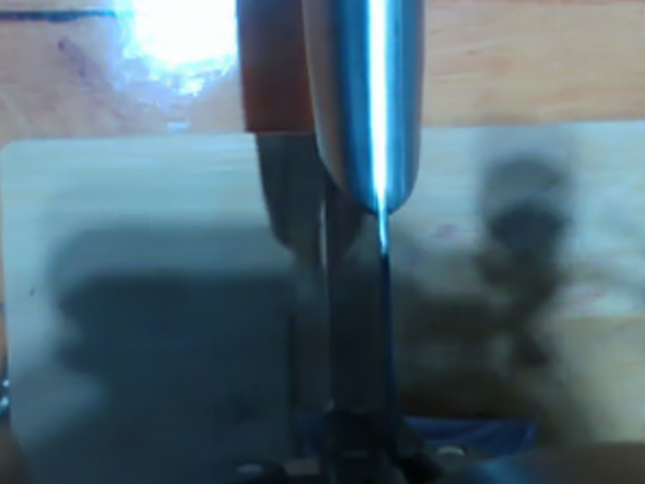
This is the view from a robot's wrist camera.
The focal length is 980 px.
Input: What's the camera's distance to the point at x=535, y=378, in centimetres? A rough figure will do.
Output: 29 cm
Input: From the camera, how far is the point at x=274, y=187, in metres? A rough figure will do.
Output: 0.27 m
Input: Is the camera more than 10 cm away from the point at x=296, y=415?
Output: yes
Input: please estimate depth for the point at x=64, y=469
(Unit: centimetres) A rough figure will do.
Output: 28 cm
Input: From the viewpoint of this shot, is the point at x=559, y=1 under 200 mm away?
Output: no
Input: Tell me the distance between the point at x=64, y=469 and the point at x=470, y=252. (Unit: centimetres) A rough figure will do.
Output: 13 cm
